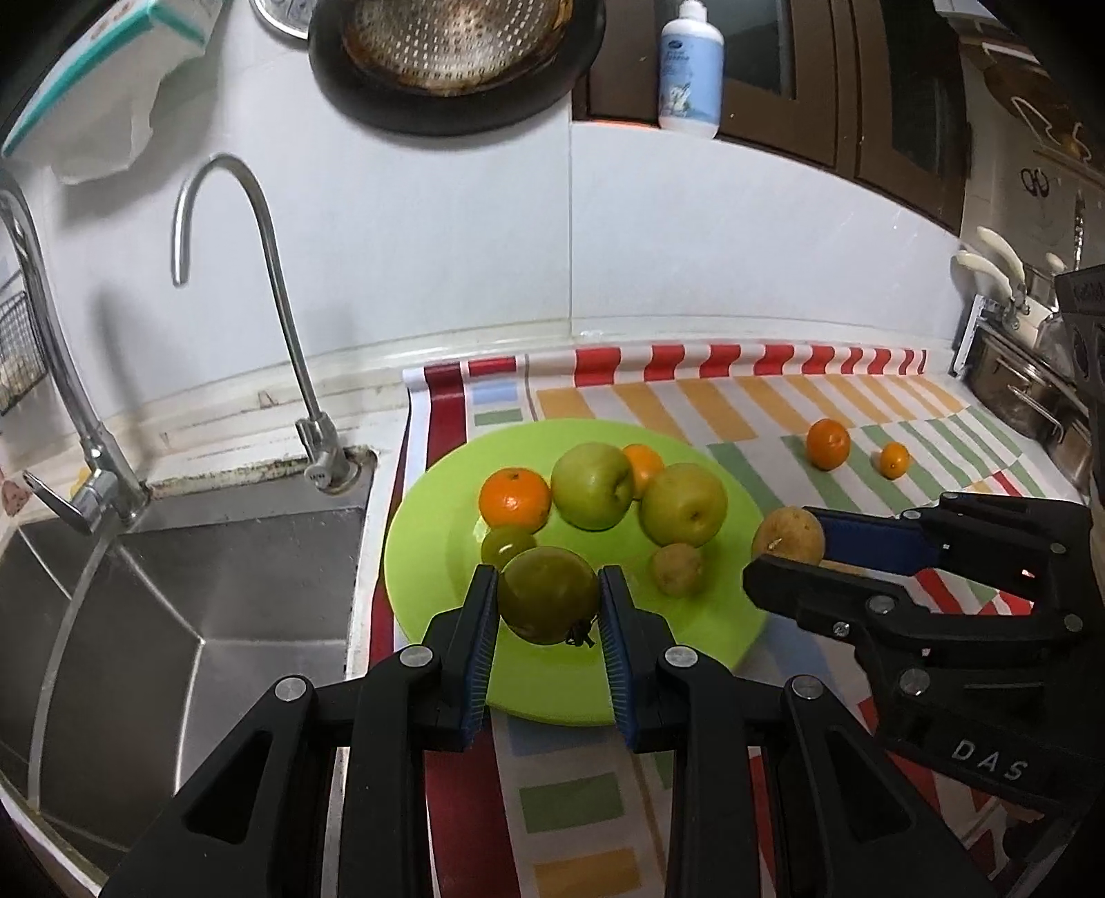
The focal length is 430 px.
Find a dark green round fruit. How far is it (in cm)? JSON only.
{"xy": [550, 595], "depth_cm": 10.7}
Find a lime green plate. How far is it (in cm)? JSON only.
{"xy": [415, 574], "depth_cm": 21.2}
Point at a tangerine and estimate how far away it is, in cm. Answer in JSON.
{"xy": [827, 444], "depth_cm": 28.4}
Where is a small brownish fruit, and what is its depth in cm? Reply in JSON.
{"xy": [679, 570], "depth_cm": 20.1}
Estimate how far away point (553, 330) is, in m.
0.384
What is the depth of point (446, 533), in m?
0.241
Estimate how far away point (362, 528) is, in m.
0.288
